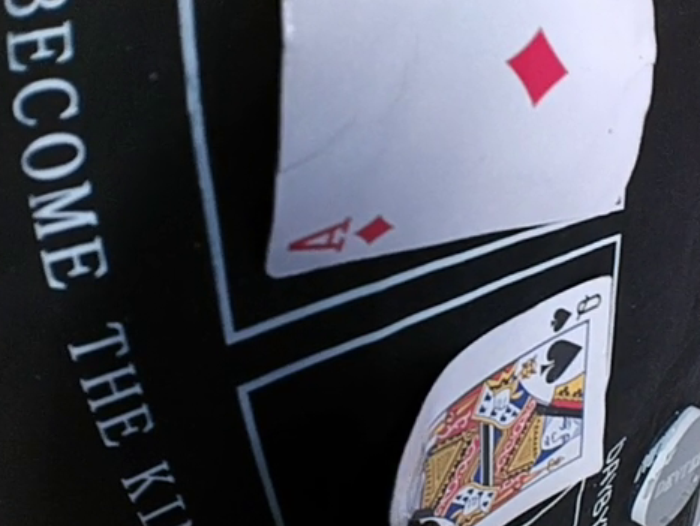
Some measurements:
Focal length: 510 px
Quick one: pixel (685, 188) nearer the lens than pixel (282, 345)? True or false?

False.

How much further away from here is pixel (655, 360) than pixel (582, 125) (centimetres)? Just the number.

5.8

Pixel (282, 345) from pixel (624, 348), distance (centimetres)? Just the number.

10.3

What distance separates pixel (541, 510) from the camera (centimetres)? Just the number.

12.4

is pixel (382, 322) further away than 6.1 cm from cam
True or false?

True.

